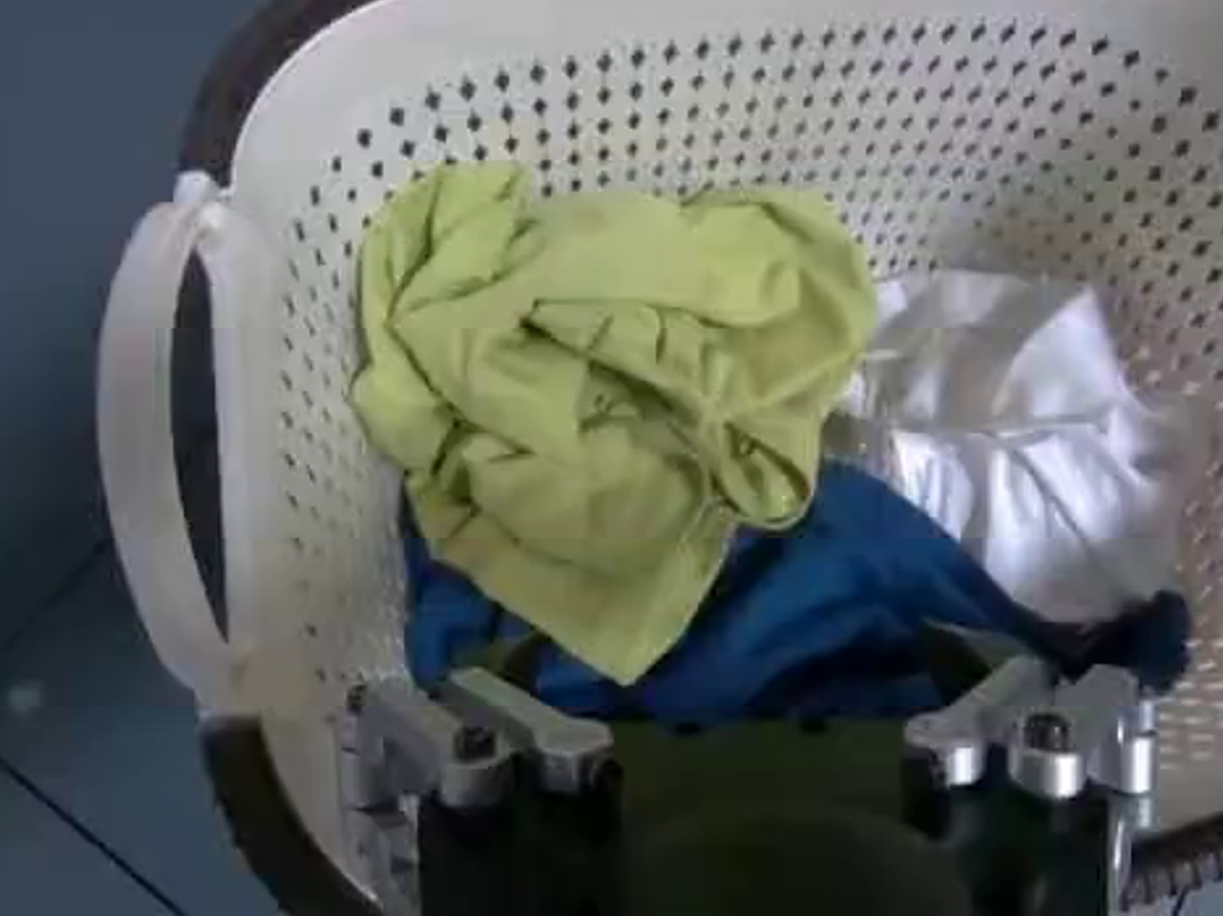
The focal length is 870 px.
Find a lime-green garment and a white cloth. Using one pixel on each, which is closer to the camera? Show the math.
Lime-green garment: at (620, 334), depth ≈ 30.7 cm
White cloth: at (993, 418), depth ≈ 35.1 cm
Comparison: 30.7 < 35.1
Answer: lime-green garment
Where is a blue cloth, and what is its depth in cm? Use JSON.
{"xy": [799, 646], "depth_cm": 32.8}
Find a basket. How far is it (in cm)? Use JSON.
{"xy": [1061, 111], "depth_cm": 35.1}
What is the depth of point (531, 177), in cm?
33.6
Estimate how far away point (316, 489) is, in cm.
26.4
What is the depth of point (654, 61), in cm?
30.4
